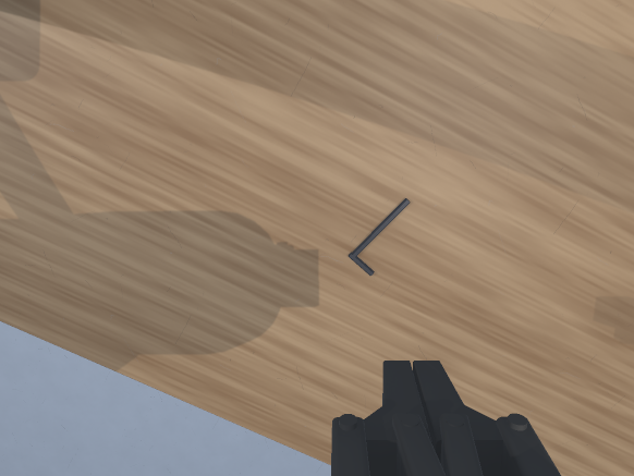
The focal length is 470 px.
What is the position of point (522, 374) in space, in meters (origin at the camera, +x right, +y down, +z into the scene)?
(0.145, 0.096, 0.333)

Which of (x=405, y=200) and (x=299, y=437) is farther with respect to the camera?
(x=299, y=437)

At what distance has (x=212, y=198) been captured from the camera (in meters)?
0.307

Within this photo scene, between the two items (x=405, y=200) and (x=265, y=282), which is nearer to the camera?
(x=405, y=200)

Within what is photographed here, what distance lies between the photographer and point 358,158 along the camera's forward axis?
29.5 cm

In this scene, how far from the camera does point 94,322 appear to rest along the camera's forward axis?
337 millimetres

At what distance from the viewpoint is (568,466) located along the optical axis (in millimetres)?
354

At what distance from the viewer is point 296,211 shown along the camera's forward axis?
307mm

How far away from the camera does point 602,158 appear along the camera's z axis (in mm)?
287

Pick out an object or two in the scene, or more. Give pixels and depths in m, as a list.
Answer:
- hex key [374, 235]: 0.305 m

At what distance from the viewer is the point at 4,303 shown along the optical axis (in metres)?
0.336

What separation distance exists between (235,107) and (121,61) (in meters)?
0.072

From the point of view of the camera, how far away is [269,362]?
340 mm

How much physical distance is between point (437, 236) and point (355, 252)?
5.4 centimetres

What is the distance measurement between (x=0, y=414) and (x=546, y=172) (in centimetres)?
153.8

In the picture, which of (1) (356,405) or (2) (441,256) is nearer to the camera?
(2) (441,256)

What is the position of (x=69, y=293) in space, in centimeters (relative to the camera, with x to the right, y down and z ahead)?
(-17.1, 3.8, 33.1)

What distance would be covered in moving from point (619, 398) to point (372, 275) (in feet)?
0.664
